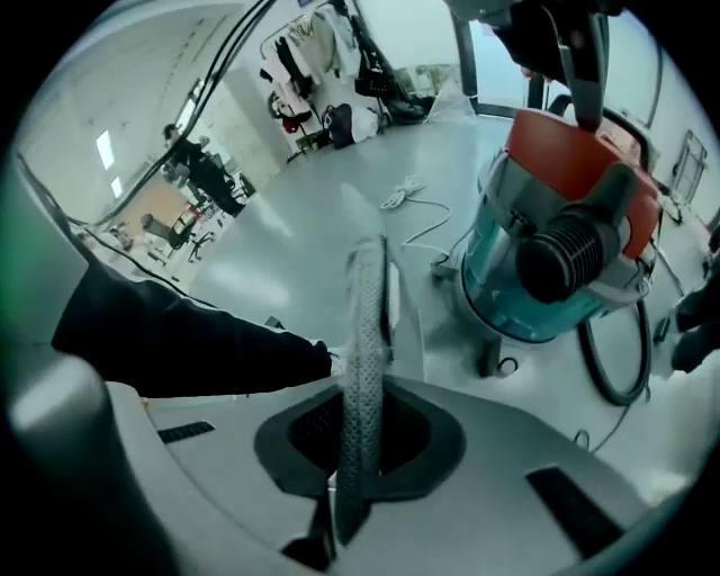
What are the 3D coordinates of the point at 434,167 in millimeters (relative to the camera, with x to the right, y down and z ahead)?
(390, -691, 786)

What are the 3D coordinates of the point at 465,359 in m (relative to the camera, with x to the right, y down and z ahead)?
(0.245, 0.166, 0.365)

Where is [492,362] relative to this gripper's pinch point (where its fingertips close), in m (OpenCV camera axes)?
(0.288, 0.104, 0.202)

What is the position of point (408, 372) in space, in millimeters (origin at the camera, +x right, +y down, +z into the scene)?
(110, 203, 394)

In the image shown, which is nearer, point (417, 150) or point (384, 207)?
point (384, 207)

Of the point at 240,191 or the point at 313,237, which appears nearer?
the point at 313,237

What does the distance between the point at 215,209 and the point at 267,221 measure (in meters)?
3.991

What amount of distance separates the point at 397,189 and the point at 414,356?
0.712 meters

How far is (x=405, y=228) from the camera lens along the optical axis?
24.22 inches

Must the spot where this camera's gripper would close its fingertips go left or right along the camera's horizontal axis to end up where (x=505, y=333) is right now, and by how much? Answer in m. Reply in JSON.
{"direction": "right", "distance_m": 0.297}

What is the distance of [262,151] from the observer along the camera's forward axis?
1.802 metres

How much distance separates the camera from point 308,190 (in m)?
1.056

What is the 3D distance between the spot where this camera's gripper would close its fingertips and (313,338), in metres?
0.444

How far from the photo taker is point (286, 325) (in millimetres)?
566

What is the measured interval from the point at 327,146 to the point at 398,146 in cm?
103.4

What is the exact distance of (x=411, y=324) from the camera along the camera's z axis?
446mm

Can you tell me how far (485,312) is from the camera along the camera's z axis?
0.306m

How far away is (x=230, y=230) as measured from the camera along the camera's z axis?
1258mm

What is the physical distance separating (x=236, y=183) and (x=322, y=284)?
346.1cm

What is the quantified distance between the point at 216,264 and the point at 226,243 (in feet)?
0.750

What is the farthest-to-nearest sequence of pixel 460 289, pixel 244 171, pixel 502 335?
pixel 244 171 > pixel 460 289 > pixel 502 335

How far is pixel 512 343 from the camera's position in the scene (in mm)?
284

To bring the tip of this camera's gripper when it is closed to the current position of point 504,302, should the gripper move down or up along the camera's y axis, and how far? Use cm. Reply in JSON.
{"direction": "up", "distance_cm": 3.5}

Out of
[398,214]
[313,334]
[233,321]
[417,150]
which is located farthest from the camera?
[417,150]

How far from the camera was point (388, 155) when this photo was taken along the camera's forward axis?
1001 millimetres

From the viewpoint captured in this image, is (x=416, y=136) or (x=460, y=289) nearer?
(x=460, y=289)

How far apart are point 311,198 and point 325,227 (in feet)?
1.290
